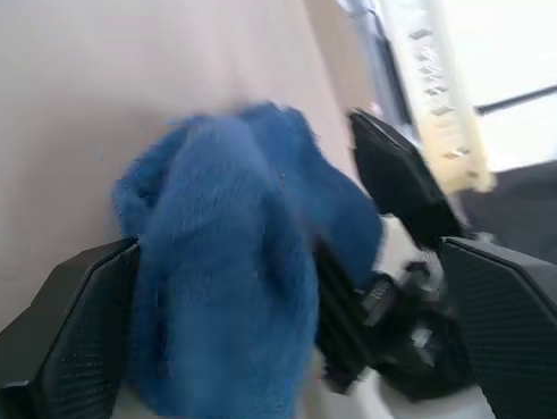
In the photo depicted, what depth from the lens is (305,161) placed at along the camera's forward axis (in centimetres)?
16.5

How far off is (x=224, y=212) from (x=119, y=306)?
2.8 cm

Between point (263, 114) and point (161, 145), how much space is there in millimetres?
56

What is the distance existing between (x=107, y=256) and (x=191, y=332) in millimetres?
23

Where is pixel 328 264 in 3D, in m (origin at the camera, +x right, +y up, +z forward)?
(0.016, -0.018, 0.150)

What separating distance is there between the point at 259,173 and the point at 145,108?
0.140ft

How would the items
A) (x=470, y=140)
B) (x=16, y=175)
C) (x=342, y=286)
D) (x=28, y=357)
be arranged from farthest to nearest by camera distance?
(x=470, y=140), (x=342, y=286), (x=16, y=175), (x=28, y=357)

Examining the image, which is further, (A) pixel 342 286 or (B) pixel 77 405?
(A) pixel 342 286

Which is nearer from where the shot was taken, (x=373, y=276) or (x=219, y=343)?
(x=219, y=343)

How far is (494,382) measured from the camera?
0.082 metres

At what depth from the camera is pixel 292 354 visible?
10.3cm

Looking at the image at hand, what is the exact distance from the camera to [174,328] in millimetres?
90

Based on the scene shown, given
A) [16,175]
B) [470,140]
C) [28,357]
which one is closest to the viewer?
[28,357]

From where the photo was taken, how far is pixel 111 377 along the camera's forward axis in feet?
0.245

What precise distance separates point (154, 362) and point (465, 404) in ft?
0.379

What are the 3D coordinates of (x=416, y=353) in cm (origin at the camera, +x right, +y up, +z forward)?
(4.8, -5.0, 15.7)

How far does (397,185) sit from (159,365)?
126 mm

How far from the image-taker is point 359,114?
0.596 ft

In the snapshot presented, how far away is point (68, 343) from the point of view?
0.203ft

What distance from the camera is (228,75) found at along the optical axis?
0.580ft

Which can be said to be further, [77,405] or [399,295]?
[399,295]

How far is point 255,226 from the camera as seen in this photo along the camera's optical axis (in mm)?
96

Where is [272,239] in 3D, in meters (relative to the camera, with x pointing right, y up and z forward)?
(-0.001, -0.007, 0.099)
